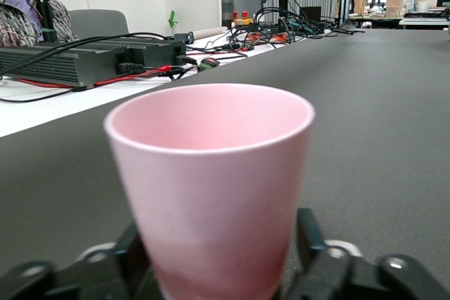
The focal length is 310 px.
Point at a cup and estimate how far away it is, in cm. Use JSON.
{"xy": [210, 156], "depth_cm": 8.7}
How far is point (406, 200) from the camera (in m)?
0.198
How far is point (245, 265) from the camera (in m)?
0.111
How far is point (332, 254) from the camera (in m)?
0.113
